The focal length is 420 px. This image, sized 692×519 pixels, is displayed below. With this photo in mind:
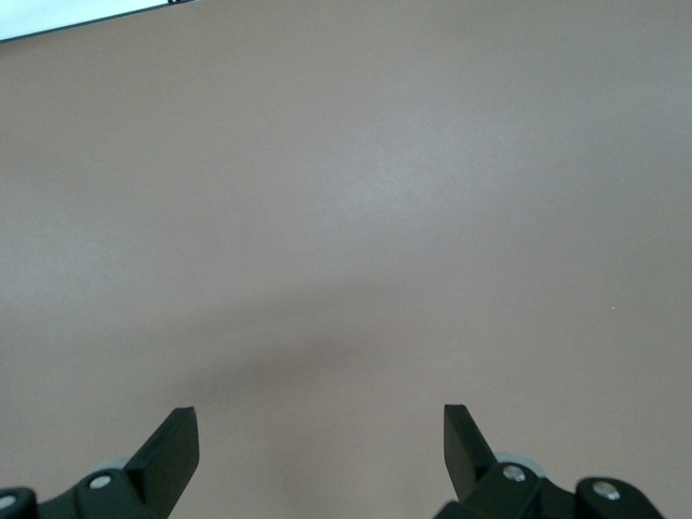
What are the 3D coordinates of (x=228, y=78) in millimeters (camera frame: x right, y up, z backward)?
(-178, 272, -618)

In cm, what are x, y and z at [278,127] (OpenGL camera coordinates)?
(-10.5, 20.0, -62.2)

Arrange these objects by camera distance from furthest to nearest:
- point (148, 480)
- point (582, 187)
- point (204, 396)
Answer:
point (204, 396) → point (582, 187) → point (148, 480)

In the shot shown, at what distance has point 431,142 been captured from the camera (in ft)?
2.029

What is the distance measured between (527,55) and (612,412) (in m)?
0.559

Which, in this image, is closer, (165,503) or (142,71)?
(165,503)

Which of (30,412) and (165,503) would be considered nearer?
(165,503)

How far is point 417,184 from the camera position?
625 millimetres

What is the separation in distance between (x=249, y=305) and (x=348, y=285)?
157 mm

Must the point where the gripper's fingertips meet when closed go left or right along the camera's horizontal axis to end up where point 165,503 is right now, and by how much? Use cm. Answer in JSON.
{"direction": "left", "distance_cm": 4.3}

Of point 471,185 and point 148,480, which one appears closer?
point 148,480

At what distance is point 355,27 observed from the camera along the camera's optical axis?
1.990 ft

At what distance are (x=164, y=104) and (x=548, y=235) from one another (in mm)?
609

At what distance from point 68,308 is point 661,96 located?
95.6 centimetres

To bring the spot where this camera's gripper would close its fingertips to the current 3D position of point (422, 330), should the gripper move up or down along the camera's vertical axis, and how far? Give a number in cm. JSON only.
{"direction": "down", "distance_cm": 4.7}

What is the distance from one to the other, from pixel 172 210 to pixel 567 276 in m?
0.609

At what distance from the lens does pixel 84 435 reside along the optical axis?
2.225ft

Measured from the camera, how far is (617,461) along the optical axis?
0.654 m

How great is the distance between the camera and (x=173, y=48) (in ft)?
2.020

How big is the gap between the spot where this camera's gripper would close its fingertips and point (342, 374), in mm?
505

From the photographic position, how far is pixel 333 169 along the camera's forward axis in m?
0.626

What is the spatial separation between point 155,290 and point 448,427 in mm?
607

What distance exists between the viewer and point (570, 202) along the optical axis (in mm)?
622

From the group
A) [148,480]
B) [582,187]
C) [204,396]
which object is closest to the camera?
[148,480]

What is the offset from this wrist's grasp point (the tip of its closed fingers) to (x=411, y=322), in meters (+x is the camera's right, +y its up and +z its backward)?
(0.107, -0.035, -0.480)

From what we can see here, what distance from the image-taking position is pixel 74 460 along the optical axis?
68.4 centimetres

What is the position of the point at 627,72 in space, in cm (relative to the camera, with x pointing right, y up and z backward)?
(40.7, 27.5, -60.4)
